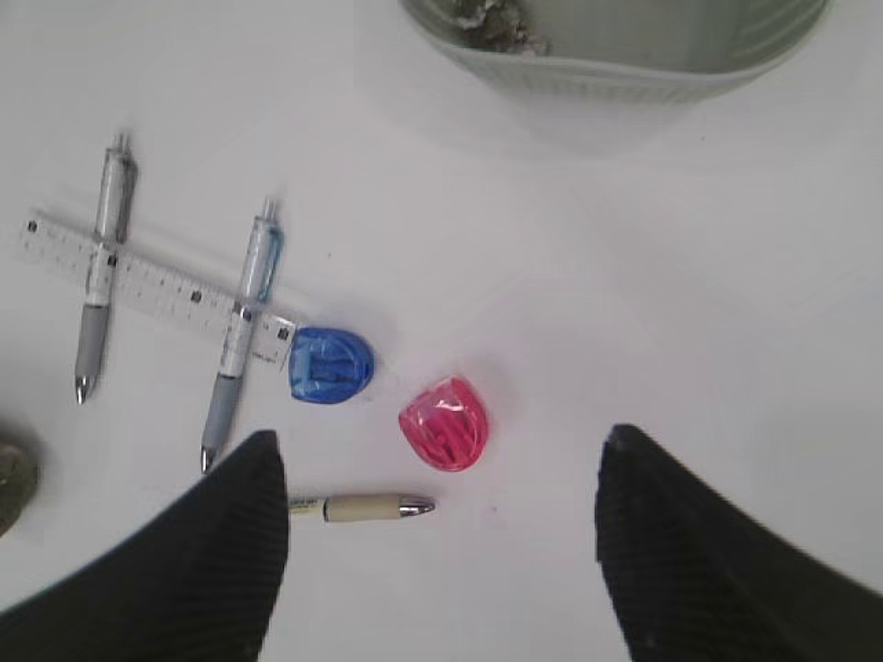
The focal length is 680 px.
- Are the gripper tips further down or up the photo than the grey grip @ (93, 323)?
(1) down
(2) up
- (1) down
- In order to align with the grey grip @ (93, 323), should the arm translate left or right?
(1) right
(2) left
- (2) left
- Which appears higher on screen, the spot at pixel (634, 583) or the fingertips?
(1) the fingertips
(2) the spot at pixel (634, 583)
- (1) the fingertips
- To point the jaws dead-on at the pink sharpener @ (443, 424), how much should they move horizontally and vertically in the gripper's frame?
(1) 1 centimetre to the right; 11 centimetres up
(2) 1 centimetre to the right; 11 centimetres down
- (2) 1 centimetre to the right; 11 centimetres down
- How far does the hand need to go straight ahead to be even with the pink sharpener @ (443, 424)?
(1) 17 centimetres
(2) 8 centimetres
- (1) 17 centimetres
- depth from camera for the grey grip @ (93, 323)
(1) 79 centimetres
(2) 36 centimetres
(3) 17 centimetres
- (2) 36 centimetres
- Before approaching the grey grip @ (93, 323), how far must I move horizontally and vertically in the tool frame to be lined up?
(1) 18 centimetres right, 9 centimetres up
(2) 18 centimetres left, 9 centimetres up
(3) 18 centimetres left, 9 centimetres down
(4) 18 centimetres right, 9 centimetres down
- (3) 18 centimetres left, 9 centimetres down
